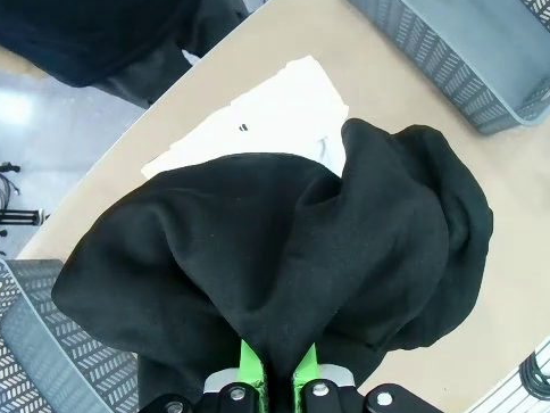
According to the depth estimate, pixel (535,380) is fifty-seven centimetres from the camera.
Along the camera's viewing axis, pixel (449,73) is forty-two centimetres out.
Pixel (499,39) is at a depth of forty-six centimetres.
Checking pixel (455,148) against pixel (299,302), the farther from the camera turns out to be pixel (455,148).
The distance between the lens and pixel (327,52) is fifty centimetres.
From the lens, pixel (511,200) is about forty-six centimetres away.
